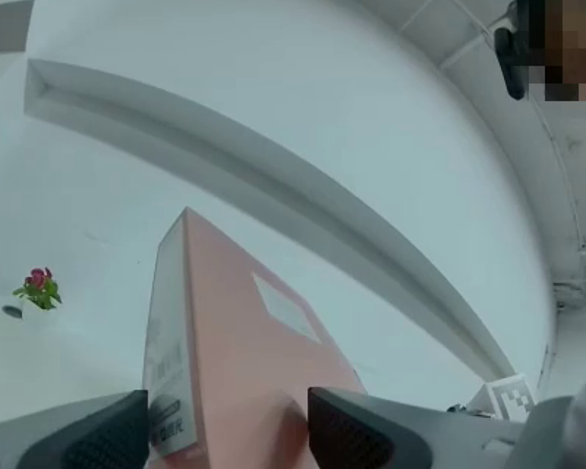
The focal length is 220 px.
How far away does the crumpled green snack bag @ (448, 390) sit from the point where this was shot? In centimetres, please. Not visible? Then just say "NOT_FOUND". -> NOT_FOUND
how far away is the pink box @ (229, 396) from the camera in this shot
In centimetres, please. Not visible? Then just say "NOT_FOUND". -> approx. 6.3 cm
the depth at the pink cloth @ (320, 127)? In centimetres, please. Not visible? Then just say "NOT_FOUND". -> NOT_FOUND
